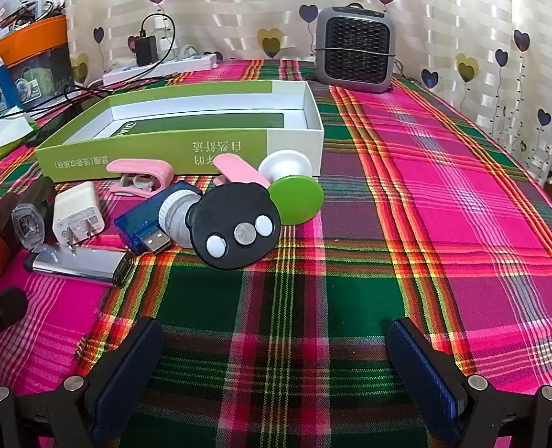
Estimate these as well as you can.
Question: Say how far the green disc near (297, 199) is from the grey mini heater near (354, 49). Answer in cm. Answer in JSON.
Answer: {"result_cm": 32.7}

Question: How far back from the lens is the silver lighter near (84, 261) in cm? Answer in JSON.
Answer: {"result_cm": 13.0}

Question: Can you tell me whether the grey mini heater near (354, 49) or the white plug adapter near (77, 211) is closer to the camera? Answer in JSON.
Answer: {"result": "white plug adapter"}

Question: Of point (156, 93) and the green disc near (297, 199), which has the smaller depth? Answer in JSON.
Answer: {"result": "green disc near (297, 199)"}

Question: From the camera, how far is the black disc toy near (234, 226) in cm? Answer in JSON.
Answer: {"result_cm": 13.4}

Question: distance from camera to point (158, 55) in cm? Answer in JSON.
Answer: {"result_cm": 58.9}

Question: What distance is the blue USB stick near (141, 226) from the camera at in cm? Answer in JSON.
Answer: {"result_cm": 14.3}

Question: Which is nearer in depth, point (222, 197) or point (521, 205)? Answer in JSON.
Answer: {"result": "point (222, 197)"}

